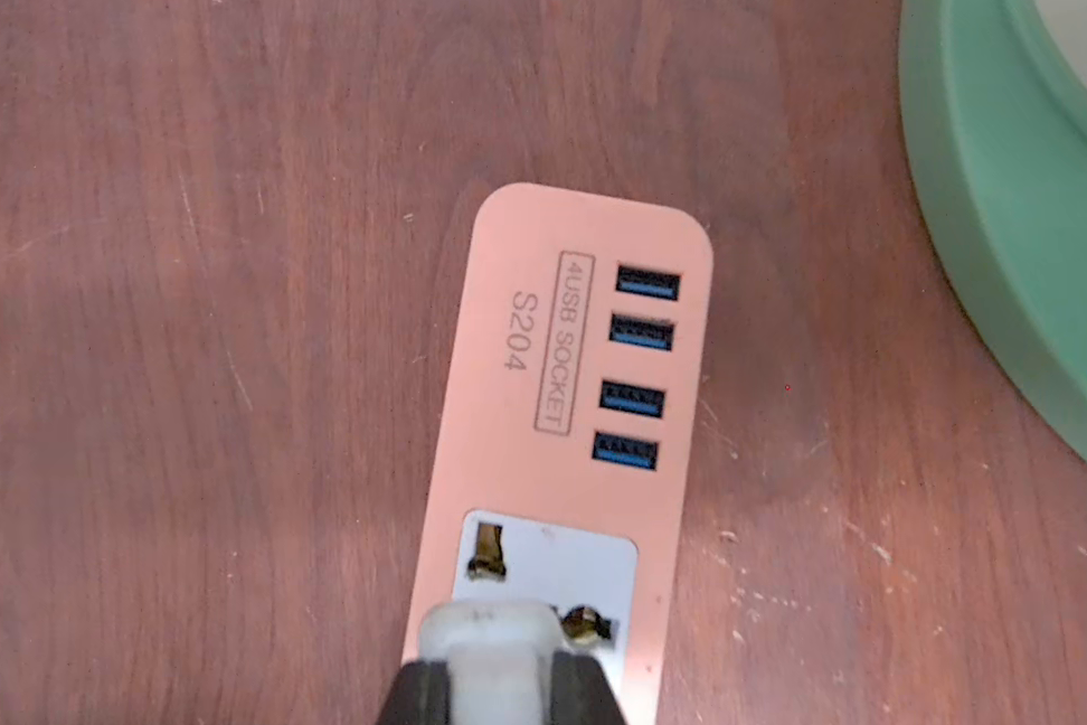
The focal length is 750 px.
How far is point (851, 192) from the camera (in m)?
0.189
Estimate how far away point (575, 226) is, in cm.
19.0
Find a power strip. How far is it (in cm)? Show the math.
Location: (558, 482)
Endpoints: (437, 447), (685, 485)
Apparent size = √((685 − 437)² + (485 − 447)²) = 251 px
Real size ≈ 6.0 cm
Distance = focal length × real size ÷ apparent size = 750 × 6.0 ÷ 251 = 17.9 cm
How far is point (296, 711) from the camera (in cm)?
17.5
